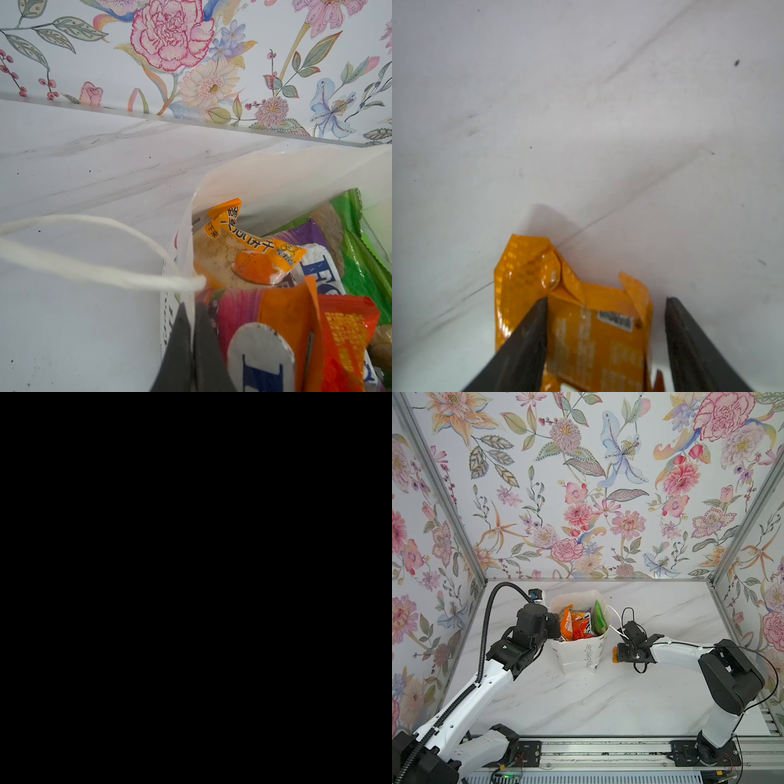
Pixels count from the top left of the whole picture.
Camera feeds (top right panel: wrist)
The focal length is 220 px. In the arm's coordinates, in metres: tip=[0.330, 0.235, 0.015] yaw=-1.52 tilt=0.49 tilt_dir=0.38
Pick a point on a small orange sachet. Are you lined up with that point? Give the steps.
Small orange sachet: pixel (572, 323)
Going straight down, the gripper lands at: (603, 310)
Gap right in the picture ≈ -0.010 m
Gap up in the picture ≈ 0.002 m
Picture right, in the arm's axes = (cos(yaw), sin(yaw)) = (cos(-1.52), sin(-1.52)) = (0.051, -0.999)
Picture up, in the arm's axes = (-sin(yaw), cos(yaw)) = (0.999, 0.051)
Move = gap right · picture right + gap up · picture up = -0.010 · (0.051, -0.999) + 0.002 · (0.999, 0.051) = (0.001, 0.010) m
Goal = tip + move = (0.330, 0.235) + (0.001, 0.010) = (0.331, 0.245) m
Length of the move = √(0.001² + 0.010²) = 0.010 m
Lined up (within 0.02 m)? 0.010 < 0.02, so yes
